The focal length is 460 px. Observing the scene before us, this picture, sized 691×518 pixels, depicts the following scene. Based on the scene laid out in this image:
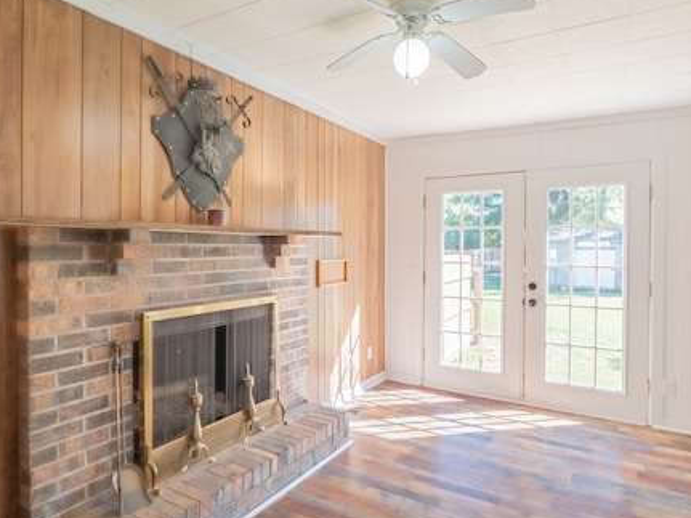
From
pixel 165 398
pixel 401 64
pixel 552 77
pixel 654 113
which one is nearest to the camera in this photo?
pixel 401 64

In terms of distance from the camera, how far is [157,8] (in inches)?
83.2

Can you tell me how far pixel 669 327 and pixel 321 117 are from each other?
3099 mm

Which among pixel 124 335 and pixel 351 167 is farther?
pixel 351 167

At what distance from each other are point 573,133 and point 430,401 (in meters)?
2.56

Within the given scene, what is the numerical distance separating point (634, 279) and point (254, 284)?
2.90 meters

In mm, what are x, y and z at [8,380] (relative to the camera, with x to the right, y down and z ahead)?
(-1309, 472, 1797)

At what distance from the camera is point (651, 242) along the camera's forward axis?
357 centimetres

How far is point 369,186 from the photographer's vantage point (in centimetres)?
443

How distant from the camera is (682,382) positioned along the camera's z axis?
3496 mm

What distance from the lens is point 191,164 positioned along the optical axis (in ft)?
8.22

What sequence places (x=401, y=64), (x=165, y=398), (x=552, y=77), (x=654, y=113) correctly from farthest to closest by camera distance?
(x=654, y=113) > (x=552, y=77) > (x=165, y=398) > (x=401, y=64)

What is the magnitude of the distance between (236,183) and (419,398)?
101 inches

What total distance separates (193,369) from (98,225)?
1.00 meters

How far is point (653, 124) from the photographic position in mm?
3549

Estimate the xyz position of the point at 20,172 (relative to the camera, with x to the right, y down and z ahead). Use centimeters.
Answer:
(-128, -34, 181)

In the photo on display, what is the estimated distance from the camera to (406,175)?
4583 mm

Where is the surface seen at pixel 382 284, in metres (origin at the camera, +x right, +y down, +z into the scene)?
(0.37, 0.26, 4.70)

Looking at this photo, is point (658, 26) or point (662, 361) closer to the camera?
point (658, 26)

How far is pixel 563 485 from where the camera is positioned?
2.70 metres

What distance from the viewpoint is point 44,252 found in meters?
1.80

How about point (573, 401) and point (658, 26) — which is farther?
point (573, 401)

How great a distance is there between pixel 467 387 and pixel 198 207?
119 inches
